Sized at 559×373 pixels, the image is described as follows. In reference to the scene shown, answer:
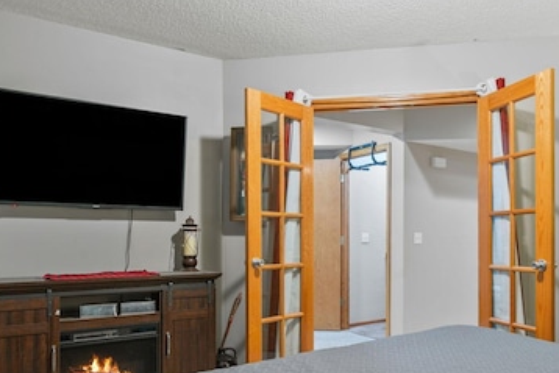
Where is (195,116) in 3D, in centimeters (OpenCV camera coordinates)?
(-63, -52, 377)

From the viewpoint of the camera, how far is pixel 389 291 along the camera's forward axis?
4510 mm

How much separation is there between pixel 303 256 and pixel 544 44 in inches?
89.8

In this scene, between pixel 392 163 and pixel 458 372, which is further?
pixel 392 163

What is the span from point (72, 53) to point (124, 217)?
113 cm

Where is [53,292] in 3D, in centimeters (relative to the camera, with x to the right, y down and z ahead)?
(-126, 61, 269)

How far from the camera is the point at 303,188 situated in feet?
11.4

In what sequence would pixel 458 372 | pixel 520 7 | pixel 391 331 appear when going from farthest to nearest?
1. pixel 391 331
2. pixel 520 7
3. pixel 458 372

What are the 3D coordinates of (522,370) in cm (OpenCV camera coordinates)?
(78, 59, 140)

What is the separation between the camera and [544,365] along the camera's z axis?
1438 millimetres

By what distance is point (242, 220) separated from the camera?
11.9 feet

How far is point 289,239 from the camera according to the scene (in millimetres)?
3393

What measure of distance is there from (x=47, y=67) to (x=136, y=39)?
2.06 feet

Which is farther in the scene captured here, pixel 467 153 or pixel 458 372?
pixel 467 153

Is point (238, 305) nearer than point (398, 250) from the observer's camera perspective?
Yes

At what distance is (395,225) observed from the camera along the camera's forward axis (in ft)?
15.0

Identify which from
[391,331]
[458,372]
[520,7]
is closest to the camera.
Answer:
[458,372]

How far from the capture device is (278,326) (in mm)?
3246

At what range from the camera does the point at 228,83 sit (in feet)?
12.7

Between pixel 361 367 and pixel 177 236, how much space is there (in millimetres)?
2316

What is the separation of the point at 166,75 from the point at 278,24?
3.17 feet

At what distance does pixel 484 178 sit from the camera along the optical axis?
125 inches

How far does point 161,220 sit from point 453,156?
10.1ft
